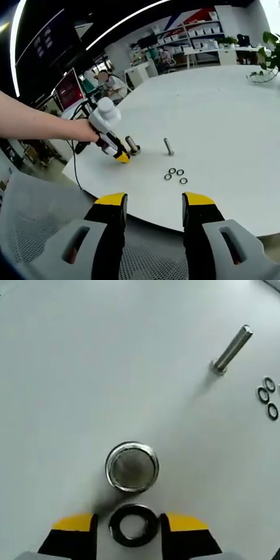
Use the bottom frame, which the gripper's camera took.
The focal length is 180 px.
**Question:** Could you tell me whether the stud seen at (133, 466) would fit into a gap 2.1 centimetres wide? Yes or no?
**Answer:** No

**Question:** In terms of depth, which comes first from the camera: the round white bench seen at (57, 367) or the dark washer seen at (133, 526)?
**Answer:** dark washer

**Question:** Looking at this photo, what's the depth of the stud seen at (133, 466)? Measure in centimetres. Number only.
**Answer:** 13.1

